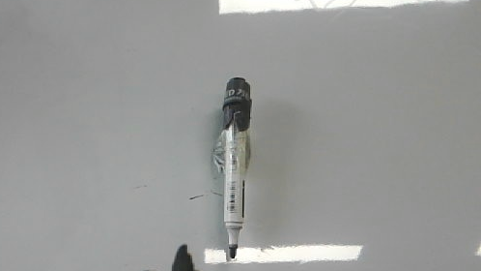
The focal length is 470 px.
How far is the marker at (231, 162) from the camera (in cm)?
36.2
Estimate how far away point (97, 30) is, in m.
0.405
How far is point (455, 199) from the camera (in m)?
0.372
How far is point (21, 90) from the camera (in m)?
0.394
